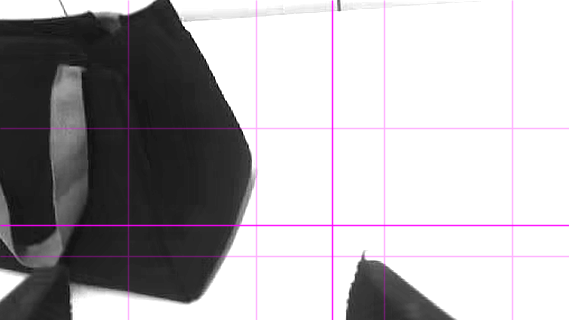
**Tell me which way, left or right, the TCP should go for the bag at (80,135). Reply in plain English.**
I'd say left.

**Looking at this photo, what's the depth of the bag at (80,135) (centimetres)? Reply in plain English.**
The bag at (80,135) sits about 35.7 cm away.

